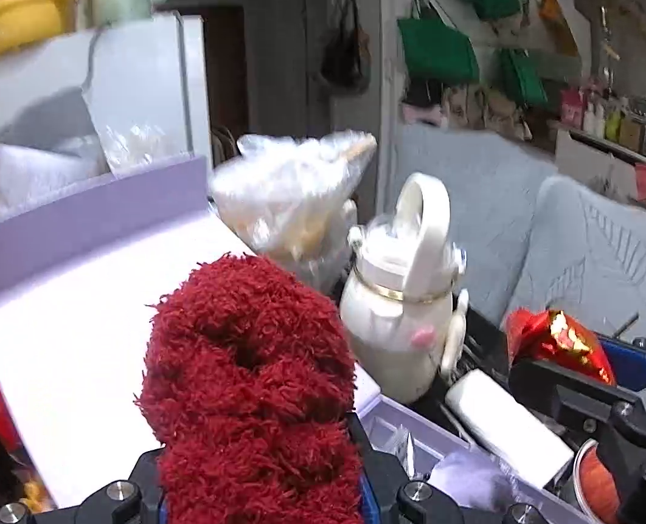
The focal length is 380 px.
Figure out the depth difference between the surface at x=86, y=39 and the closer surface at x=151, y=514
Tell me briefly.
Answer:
Depth difference is 51.5 cm.
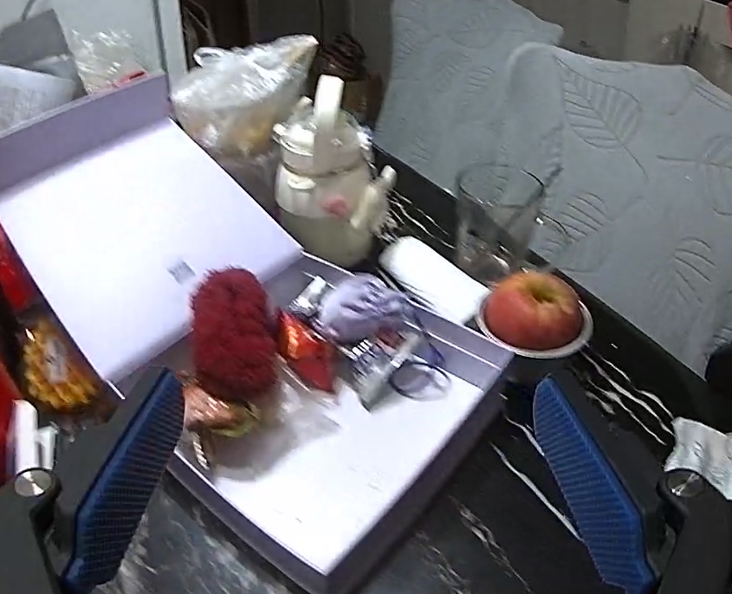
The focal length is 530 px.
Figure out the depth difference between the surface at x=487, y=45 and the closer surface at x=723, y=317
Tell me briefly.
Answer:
Depth difference is 39.0 cm.
